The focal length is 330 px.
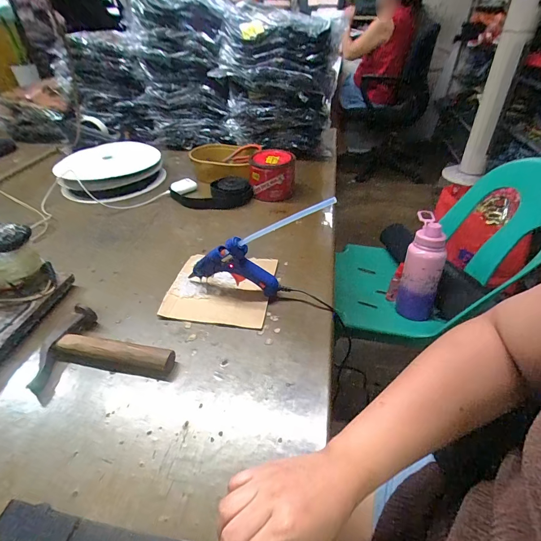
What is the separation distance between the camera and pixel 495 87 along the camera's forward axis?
158.4 cm

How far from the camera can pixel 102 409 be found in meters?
0.377

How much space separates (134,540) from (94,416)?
0.448 feet

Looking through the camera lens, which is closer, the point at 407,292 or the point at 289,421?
the point at 289,421

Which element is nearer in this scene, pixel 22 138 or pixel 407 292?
pixel 407 292

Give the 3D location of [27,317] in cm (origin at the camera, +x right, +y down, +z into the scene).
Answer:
(-33.9, 6.6, 46.0)

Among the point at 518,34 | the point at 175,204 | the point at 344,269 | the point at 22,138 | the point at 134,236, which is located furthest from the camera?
the point at 518,34

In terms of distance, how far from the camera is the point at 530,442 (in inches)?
7.87

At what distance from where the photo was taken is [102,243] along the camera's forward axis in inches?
25.80

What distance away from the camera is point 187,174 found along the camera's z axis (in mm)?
1119

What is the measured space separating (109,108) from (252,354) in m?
1.023

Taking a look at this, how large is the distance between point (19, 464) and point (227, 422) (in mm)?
211

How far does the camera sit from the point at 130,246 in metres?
0.649

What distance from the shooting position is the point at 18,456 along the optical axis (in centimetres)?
34.0

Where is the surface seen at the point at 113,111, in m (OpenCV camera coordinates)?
(-0.508, -0.517, 1.068)

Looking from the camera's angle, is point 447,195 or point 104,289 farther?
point 447,195

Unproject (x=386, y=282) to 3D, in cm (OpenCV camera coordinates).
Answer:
(36.4, 3.7, 103.0)

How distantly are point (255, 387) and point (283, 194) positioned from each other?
50.1 cm

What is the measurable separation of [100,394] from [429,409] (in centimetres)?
35.9

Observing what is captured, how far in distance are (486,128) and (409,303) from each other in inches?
55.02

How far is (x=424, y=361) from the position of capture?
327 millimetres

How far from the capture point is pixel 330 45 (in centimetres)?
85.0

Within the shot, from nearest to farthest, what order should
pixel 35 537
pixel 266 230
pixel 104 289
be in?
1. pixel 35 537
2. pixel 266 230
3. pixel 104 289
